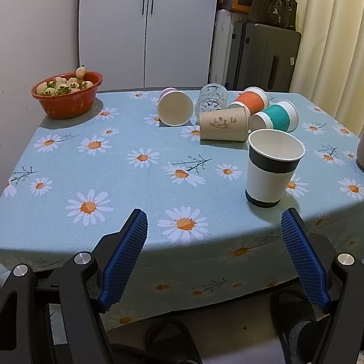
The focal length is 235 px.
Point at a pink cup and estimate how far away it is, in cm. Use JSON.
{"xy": [175, 108], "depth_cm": 47.1}
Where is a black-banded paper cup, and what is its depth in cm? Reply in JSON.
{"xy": [274, 167], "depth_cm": 27.4}
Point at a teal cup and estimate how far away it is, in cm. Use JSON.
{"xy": [274, 121], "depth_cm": 45.9}
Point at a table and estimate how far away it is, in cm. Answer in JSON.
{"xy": [124, 180], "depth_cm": 33.3}
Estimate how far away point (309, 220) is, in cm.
31.8
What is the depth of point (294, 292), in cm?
57.6
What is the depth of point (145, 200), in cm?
30.7
